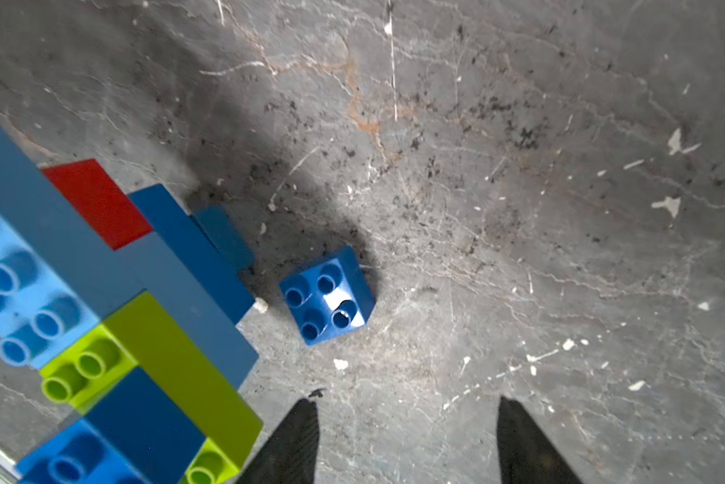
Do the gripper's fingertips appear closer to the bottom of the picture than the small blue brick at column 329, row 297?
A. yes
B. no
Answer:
A.
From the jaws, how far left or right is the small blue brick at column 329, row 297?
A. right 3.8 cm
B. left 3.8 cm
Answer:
B.
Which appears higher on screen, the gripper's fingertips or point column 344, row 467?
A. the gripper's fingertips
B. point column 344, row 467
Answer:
A.
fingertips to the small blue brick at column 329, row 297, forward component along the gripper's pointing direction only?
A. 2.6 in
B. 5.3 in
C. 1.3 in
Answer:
A.
